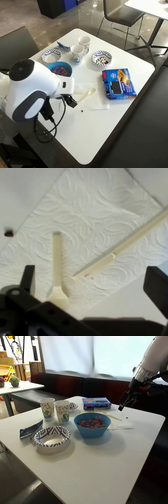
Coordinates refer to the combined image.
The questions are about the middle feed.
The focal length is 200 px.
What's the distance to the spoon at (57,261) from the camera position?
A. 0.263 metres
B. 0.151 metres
A.
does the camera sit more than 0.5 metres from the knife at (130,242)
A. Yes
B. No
B.
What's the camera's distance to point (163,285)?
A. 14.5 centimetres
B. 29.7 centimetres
A.
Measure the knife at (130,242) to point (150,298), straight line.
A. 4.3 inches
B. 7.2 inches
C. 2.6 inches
A.
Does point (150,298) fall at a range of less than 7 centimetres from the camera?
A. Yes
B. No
B.
